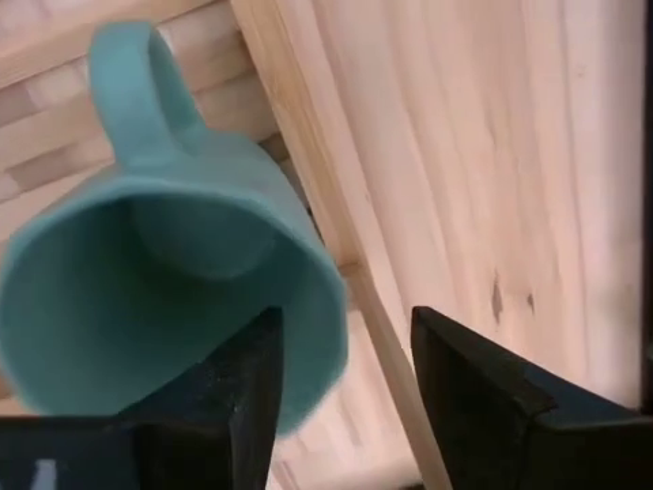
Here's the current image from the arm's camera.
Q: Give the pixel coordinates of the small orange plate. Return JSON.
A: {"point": null}
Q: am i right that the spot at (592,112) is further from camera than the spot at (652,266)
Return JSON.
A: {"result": false}
